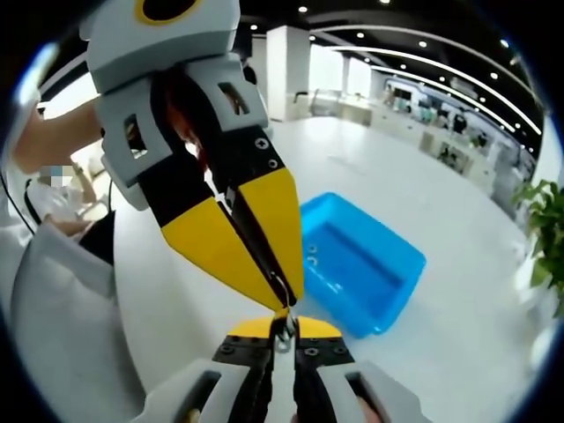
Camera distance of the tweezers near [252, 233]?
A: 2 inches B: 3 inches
B
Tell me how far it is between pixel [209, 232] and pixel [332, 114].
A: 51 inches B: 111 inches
B
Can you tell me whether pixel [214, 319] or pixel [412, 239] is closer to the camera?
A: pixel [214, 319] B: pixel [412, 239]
A
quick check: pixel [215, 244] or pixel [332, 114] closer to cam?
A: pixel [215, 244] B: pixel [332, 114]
A
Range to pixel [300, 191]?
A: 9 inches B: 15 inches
B
